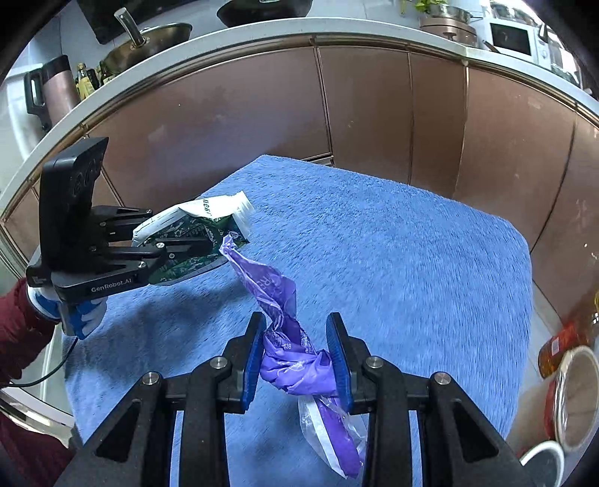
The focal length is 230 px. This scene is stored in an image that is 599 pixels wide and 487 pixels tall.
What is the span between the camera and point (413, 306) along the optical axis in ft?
0.675

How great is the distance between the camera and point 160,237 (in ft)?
0.583

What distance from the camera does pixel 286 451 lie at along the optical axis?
0.140m

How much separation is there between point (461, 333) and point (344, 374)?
0.587ft

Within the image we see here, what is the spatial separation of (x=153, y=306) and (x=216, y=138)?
0.386 m

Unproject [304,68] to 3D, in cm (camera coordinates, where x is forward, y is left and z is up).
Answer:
(39.0, -1.9, 43.8)

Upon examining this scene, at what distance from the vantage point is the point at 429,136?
604 millimetres

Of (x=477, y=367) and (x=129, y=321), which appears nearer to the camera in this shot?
(x=477, y=367)

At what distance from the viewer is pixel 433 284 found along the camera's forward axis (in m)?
0.216

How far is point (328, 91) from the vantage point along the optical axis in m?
0.445

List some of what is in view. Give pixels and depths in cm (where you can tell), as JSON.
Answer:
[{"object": "twisted purple plastic wrapper", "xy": [295, 359], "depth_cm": 9.0}, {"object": "orange bottle", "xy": [562, 341]}, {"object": "round woven bin", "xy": [577, 393]}, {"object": "blue towel", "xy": [374, 244], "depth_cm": 27.2}]

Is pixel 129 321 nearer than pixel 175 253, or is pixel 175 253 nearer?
pixel 175 253

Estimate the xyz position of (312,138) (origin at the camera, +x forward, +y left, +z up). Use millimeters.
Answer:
(524, -41, 310)

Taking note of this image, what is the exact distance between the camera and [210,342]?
22.3 cm

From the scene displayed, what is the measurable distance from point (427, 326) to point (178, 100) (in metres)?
0.578

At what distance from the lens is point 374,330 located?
200 millimetres

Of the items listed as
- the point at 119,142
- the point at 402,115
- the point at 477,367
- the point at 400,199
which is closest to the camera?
the point at 477,367

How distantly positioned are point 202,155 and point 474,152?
92.8 cm
